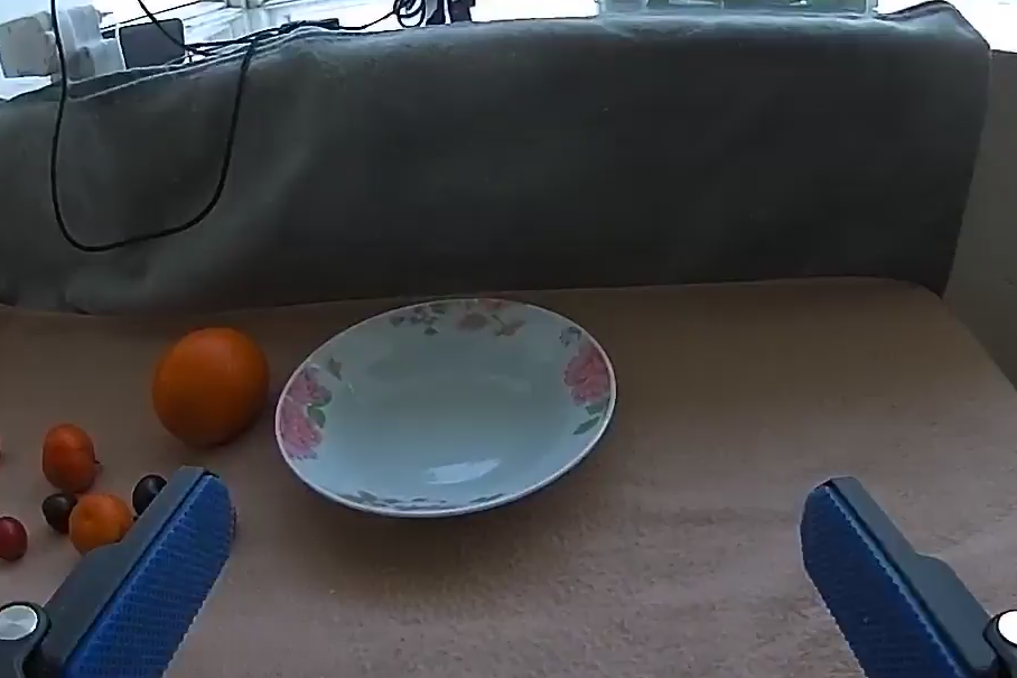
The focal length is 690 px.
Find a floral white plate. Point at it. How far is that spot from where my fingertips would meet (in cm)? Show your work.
Where the fingertips would meet: pixel (517, 473), depth: about 12.9 cm
Floral white plate: pixel (454, 406), depth: about 38.5 cm
Ahead = object depth - fingertip depth = 38.5 - 12.9 = 25.6 cm
Right of the fingertips: about -3.3 cm
Down from the fingertips: about 3.3 cm
Straight-line distance = sqrt(ahead^2 + right^2 + down^2) = sqrt(25.6^2 + (-3.3)^2 + 3.3^2) = 26.0 cm
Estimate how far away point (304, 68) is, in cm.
40.5
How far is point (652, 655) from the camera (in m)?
0.237
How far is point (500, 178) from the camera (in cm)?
42.5
